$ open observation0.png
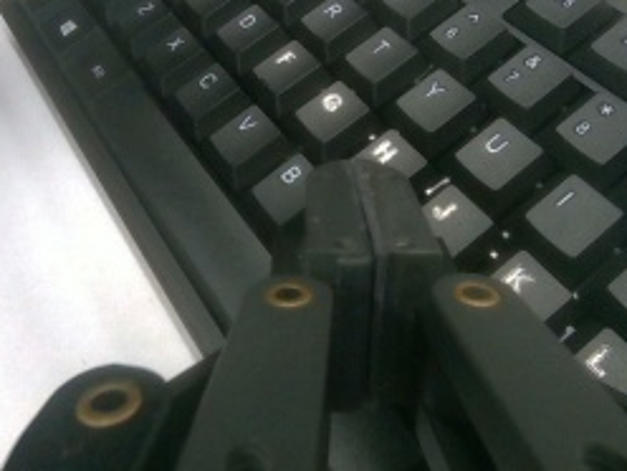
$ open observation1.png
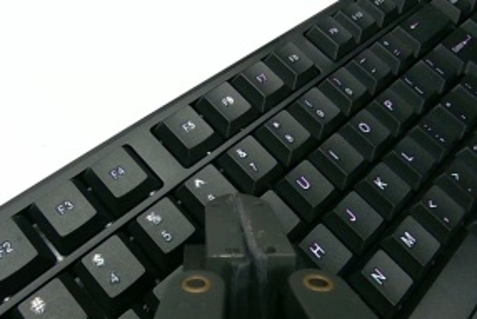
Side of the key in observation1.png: left.
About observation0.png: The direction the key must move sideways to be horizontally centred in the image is left.
